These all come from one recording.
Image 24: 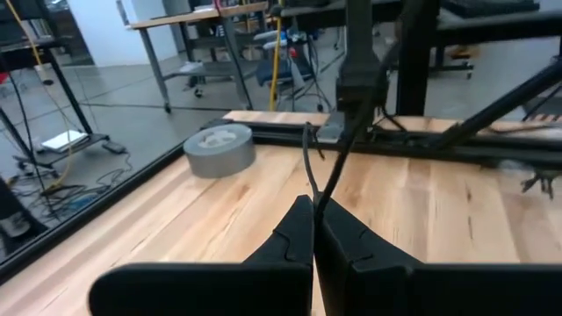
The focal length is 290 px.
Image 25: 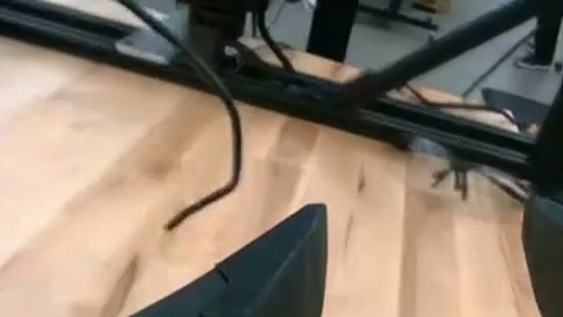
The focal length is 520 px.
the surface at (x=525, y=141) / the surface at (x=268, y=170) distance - 1.0 ft.
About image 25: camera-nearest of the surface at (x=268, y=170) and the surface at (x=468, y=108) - The surface at (x=268, y=170).
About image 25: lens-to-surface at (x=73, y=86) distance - 1.7 ft.
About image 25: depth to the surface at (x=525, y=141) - 1.8 ft.
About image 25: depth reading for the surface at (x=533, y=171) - 1.6 ft.
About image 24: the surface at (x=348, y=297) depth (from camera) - 0.2 ft.
